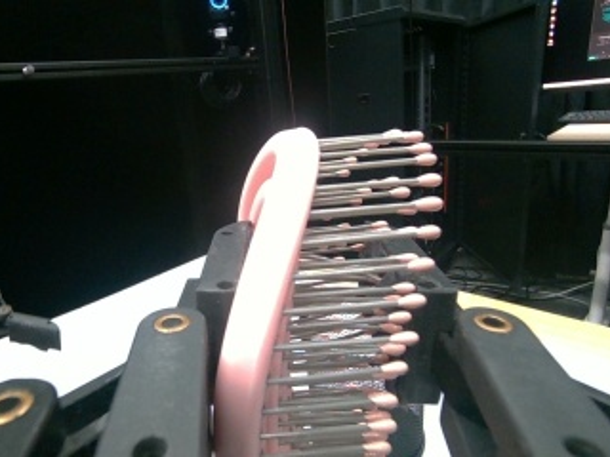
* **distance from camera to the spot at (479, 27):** 6 feet
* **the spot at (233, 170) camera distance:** 5 feet
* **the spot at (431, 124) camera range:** 7 feet
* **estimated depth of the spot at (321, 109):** 5 feet
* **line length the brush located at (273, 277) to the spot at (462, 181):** 7 feet
